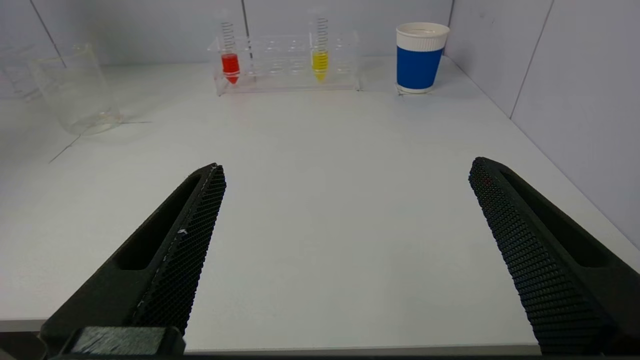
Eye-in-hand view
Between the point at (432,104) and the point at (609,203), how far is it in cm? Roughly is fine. 26 cm
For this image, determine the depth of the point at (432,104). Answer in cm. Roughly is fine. 49 cm
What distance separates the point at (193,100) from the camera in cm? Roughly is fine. 53 cm
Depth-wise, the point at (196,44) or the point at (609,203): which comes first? the point at (609,203)
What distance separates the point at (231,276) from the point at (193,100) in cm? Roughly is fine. 37 cm
